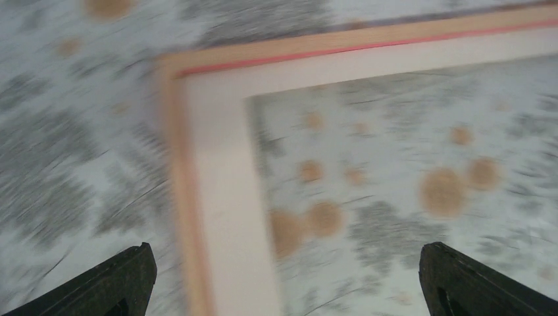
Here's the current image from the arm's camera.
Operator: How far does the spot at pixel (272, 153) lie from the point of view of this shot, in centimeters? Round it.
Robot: 23 centimeters
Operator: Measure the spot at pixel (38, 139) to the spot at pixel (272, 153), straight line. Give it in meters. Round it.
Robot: 0.18 meters
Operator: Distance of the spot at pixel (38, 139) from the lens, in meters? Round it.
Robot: 0.22 meters
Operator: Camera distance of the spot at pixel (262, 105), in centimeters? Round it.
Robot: 24 centimeters
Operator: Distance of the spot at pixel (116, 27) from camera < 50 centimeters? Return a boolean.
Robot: True
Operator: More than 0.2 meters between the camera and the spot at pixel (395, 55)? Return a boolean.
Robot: True
